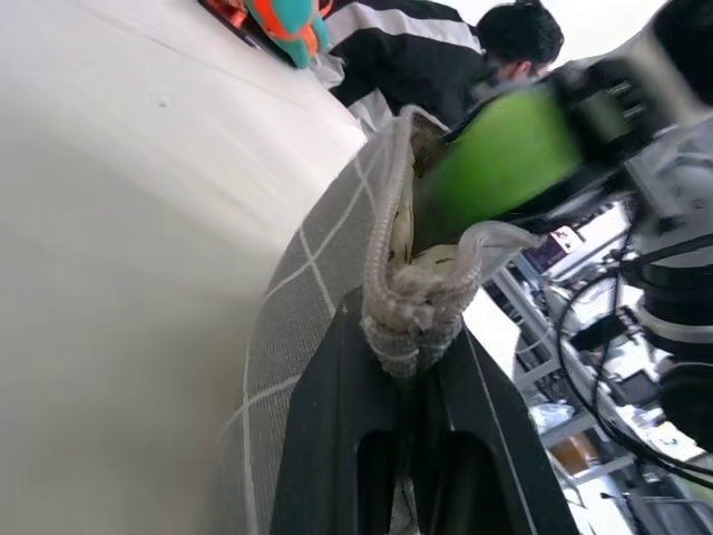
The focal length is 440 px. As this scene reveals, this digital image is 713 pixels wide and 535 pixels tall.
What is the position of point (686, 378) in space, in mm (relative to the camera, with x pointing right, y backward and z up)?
(221, -286, -73)

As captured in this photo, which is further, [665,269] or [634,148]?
[665,269]

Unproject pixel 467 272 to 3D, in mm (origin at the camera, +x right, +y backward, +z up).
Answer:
(17, -67, -1)

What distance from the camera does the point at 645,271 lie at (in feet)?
0.87

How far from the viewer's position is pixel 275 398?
103 mm

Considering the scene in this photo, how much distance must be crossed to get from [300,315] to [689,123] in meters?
0.16

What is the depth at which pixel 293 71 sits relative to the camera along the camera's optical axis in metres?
0.61

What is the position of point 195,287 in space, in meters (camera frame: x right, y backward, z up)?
(-0.070, -0.192, -0.008)

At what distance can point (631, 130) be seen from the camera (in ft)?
0.48

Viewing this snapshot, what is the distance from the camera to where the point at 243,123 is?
1.133 ft

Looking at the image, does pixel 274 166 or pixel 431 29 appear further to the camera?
pixel 431 29

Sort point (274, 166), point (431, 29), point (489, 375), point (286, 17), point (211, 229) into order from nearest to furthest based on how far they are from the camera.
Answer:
point (489, 375)
point (211, 229)
point (274, 166)
point (286, 17)
point (431, 29)

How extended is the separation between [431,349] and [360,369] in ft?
0.04

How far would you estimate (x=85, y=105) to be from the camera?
21.0cm

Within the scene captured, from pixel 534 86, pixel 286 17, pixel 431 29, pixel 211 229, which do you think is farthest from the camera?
pixel 431 29

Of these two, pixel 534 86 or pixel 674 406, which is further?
pixel 674 406

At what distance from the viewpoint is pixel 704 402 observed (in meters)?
0.28

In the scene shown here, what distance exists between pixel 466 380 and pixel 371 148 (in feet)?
0.30

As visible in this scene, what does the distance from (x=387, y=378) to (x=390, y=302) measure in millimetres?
11

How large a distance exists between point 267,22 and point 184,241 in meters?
0.47

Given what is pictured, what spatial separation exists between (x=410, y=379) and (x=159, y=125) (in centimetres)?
24.2

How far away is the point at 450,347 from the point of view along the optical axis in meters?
0.07

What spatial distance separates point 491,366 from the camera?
66 mm
